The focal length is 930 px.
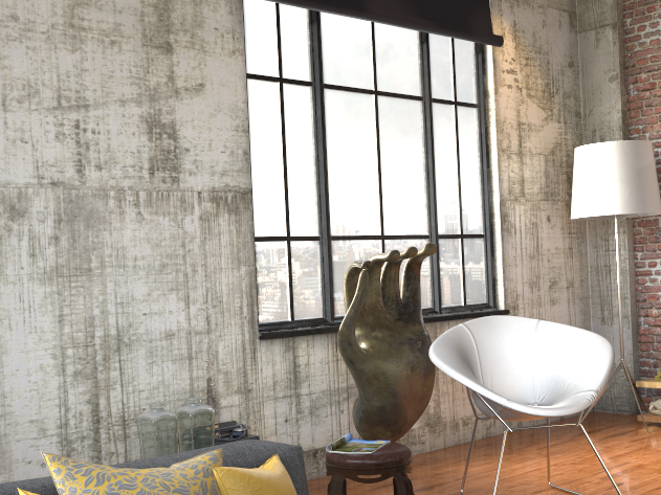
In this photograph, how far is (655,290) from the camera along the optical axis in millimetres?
7973

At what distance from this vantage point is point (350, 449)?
442cm

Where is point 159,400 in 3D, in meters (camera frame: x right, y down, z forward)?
(-0.97, 0.87, 5.21)

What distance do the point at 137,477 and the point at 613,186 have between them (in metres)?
5.77

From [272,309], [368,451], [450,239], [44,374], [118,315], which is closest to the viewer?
[368,451]

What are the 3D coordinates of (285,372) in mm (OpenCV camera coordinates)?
(-286, 791, 5858)

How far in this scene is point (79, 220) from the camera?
16.2 ft

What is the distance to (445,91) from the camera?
23.8ft

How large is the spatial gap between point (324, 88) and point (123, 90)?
165cm

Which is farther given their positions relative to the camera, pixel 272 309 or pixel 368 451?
pixel 272 309

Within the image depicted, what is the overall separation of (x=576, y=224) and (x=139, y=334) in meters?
4.49

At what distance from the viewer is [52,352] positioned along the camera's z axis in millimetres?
4777

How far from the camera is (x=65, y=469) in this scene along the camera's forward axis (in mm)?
2155

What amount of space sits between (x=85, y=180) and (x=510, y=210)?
380 cm

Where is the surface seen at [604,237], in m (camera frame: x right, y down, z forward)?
(2.38, -0.09, 8.19)

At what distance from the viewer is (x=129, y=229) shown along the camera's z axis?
5.14 meters

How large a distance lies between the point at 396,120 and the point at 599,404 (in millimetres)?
3291

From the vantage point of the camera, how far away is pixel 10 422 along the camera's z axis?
4.60 meters

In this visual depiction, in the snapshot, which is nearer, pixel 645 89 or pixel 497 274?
pixel 497 274

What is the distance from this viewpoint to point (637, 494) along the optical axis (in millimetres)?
5267

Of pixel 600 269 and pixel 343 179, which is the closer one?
pixel 343 179

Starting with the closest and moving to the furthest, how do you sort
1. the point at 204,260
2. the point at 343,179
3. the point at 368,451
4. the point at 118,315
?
the point at 368,451 < the point at 118,315 < the point at 204,260 < the point at 343,179

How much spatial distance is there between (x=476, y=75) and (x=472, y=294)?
1.75 meters
